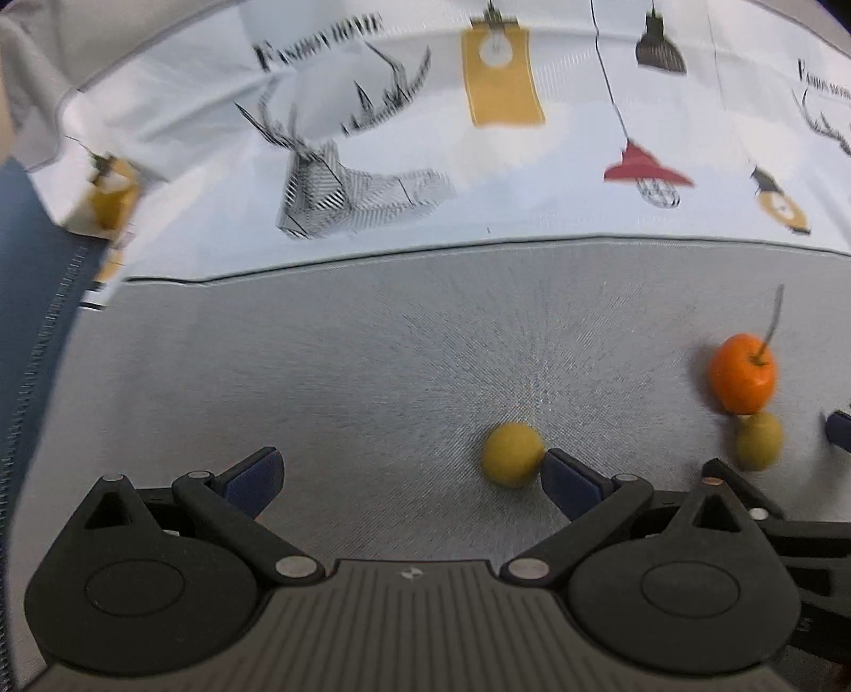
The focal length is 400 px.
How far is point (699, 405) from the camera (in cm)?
15.6
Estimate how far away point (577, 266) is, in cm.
20.6
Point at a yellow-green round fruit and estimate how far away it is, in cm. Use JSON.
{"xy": [749, 443], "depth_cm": 13.0}
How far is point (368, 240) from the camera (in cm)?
23.9
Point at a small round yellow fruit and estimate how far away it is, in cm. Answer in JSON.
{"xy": [512, 455], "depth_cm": 15.3}
